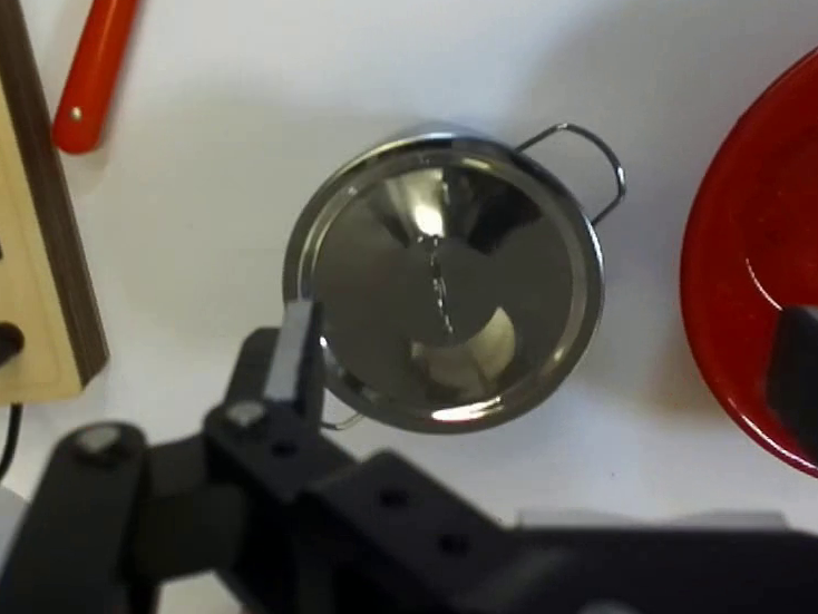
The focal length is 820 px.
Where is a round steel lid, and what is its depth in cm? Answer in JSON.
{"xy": [446, 254], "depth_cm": 25.5}
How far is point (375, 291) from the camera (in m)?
0.26
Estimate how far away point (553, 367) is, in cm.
26.4
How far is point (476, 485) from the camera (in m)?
0.35
